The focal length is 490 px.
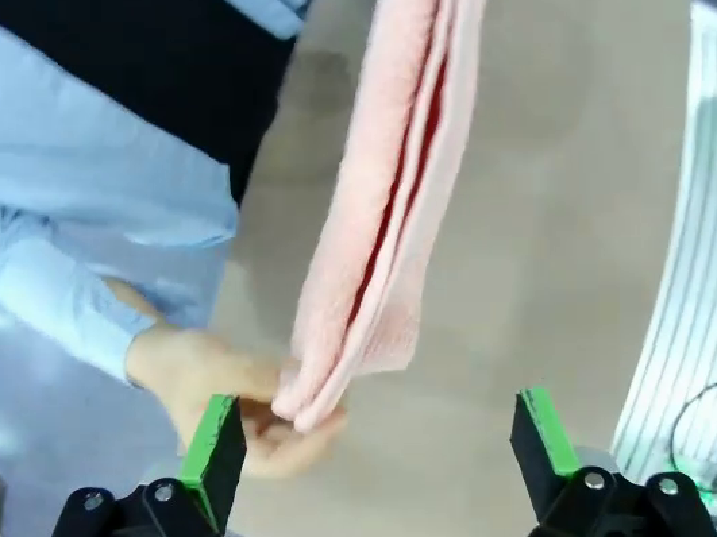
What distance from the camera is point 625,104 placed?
1.904 ft

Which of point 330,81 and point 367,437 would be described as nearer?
point 367,437

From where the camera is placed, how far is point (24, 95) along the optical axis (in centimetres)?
37.8

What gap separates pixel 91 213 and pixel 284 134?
0.315m

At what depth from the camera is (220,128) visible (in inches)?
25.03

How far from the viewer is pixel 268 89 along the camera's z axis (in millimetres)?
684

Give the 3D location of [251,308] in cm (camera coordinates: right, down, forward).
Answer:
(-15.4, 5.7, 69.2)

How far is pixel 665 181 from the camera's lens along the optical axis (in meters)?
0.562

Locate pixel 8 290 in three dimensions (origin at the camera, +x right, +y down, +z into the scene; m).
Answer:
(-0.358, 0.023, 0.412)

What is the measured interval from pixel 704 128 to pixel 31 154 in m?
0.972

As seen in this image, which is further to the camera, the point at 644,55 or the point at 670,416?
the point at 670,416

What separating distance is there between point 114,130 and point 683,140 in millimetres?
727

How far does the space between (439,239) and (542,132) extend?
0.202 m

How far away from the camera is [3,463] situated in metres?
1.964

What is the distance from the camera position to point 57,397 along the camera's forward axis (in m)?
1.873

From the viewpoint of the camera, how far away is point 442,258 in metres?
0.631

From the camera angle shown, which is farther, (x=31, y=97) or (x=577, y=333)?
(x=577, y=333)

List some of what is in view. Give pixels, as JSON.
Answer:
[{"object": "towel", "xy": [390, 178]}]
